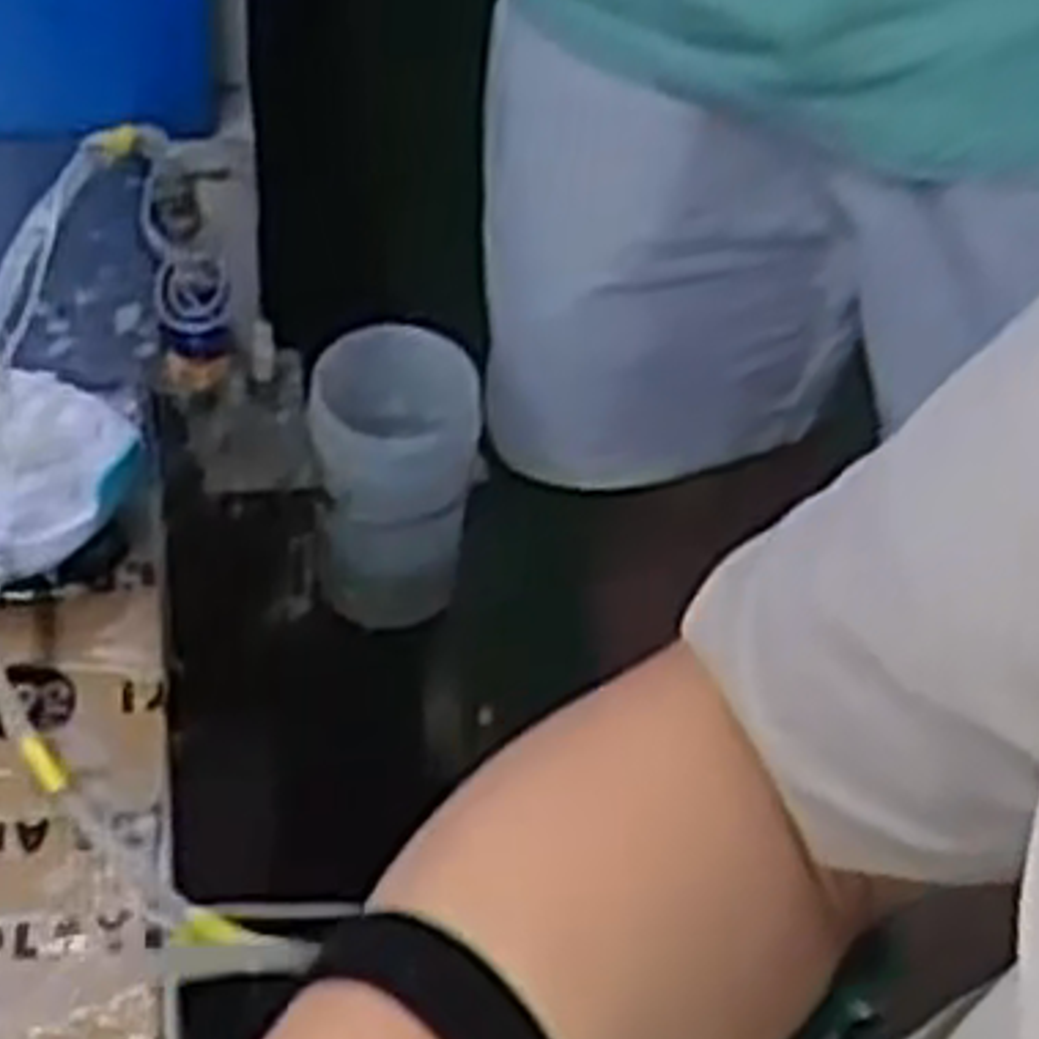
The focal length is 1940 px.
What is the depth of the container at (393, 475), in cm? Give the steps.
Opposite edges: (391, 322), (399, 630)
True size ≈ 13.7 cm
Size in the image = √((399 - 391)² + (630 - 322)²) = 308 px
Distance = focal length · true size / size in the image = 1940 · 13.7 / 308 = 86.3 cm
